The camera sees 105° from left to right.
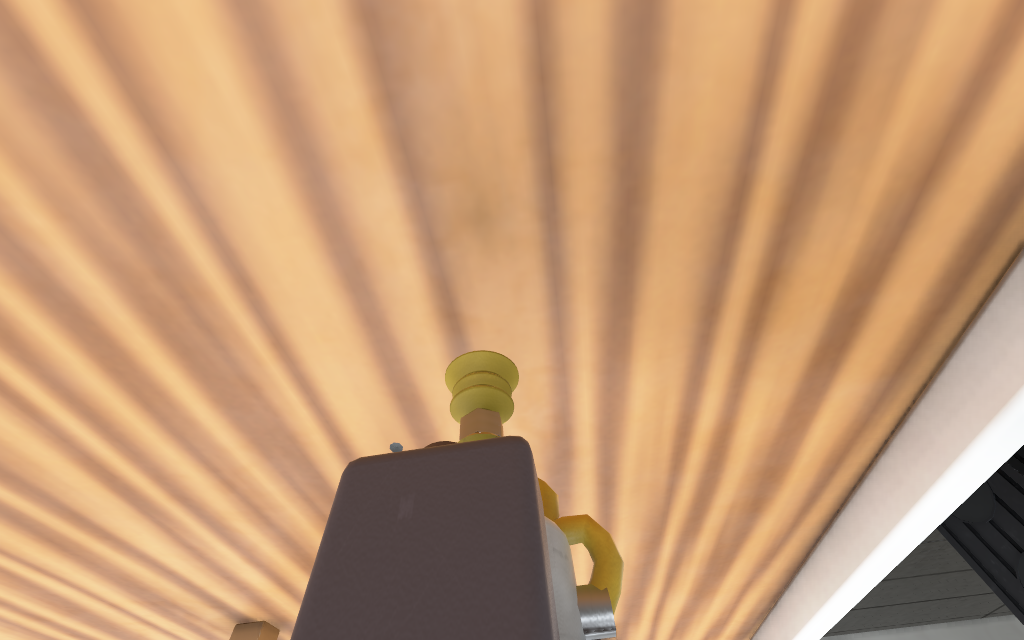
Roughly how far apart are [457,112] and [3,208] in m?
0.19

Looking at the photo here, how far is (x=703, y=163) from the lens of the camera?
0.17m

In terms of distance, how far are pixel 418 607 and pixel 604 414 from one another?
0.770 feet

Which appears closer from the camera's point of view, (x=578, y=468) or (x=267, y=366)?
(x=267, y=366)

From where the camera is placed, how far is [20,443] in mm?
251

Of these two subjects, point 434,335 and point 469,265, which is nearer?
point 469,265

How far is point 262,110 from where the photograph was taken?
0.15 m

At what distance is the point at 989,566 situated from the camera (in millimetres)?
604

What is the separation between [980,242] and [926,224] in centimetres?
3.8

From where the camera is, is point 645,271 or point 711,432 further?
point 711,432

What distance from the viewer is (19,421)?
239 millimetres

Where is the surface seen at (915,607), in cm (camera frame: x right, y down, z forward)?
(326.9, 232.9, 320.4)

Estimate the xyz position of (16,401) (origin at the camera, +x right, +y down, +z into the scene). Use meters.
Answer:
(-0.288, 0.047, 0.230)

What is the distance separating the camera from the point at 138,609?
41.3 cm

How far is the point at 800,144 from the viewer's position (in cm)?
16.8

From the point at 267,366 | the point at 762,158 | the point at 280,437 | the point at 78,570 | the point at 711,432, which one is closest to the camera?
the point at 762,158

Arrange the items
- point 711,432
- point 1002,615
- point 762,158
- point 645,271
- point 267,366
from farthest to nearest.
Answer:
point 1002,615 > point 711,432 > point 267,366 > point 645,271 > point 762,158

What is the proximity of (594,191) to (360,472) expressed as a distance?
0.15 metres

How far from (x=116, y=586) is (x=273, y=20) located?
1.723ft

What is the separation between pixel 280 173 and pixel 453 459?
156 mm

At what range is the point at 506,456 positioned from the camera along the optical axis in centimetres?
6.1

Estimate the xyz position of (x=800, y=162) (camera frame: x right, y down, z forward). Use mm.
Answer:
(126, -69, 173)

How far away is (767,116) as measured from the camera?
161mm
